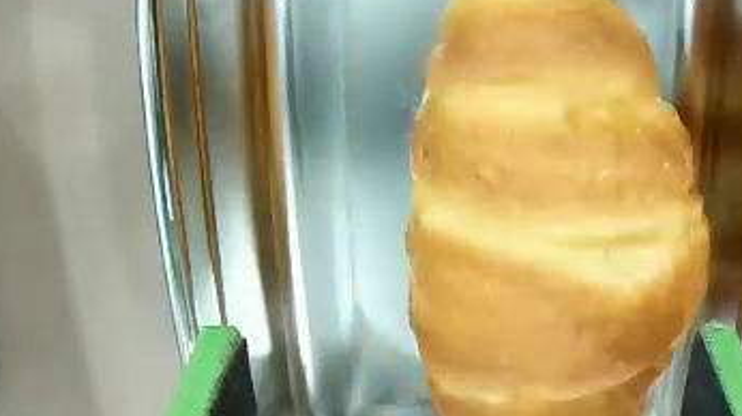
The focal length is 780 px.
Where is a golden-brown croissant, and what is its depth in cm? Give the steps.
Position in the image: (552, 232)
Endpoints: (408, 230), (708, 230)
Span in pixels = 708 - 408 = 300 px
Actual span: about 5.6 cm
Distance from the camera = focal length * actual span / span in pixels = 780 * 5.6 / 300 = 14.6 cm
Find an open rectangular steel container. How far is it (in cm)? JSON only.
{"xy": [219, 241], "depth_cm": 16.1}
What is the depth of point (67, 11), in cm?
18.9
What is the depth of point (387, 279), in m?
0.208
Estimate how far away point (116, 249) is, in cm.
20.9
